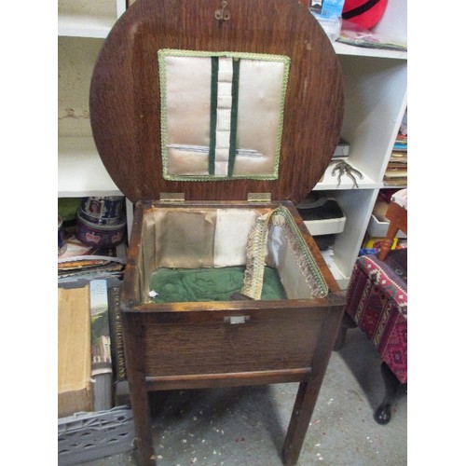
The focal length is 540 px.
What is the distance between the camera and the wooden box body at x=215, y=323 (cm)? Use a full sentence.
Seen from the camera, the wooden box body at x=215, y=323 lies at a depth of 86.5 centimeters.
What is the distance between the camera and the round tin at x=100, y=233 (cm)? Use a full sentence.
Seen from the camera, the round tin at x=100, y=233 lies at a depth of 132.6 centimeters.
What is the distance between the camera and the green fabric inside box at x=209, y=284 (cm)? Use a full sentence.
Seen from the camera, the green fabric inside box at x=209, y=284 lies at a depth of 110.8 centimeters.
